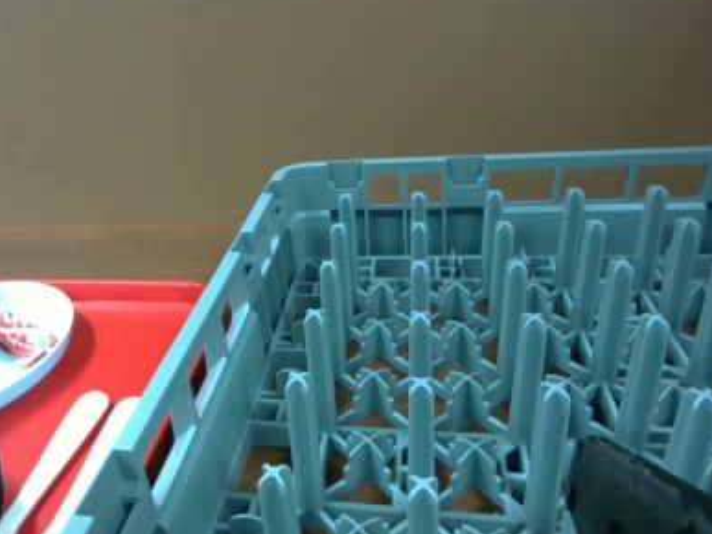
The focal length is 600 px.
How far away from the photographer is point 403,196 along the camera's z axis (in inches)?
19.24

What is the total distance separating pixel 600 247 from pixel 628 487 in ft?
1.061

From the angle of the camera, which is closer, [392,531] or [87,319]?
[392,531]

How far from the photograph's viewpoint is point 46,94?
601 millimetres

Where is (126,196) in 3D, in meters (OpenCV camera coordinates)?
(-0.261, -0.080, 0.649)

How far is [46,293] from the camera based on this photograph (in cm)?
47.1

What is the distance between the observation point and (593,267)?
1.287 ft

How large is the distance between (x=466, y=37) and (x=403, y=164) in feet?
0.529

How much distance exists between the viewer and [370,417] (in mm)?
355

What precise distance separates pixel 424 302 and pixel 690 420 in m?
0.190

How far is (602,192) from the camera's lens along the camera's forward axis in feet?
1.661

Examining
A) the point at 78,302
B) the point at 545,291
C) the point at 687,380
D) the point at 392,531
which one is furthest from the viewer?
the point at 78,302

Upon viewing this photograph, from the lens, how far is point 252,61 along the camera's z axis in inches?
22.54

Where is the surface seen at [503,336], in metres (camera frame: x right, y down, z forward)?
(0.085, 0.040, 0.364)

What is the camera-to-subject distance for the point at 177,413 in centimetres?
26.5

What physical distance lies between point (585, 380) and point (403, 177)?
19.9 cm

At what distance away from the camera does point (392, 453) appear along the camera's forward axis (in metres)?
0.323

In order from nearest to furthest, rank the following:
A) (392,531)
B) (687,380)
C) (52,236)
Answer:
(392,531), (687,380), (52,236)

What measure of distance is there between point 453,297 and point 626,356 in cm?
11.4

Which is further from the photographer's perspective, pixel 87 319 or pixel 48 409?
pixel 87 319

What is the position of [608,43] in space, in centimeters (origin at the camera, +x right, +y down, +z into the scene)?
(22.1, -19.9, 54.8)

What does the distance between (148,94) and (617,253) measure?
46.3cm
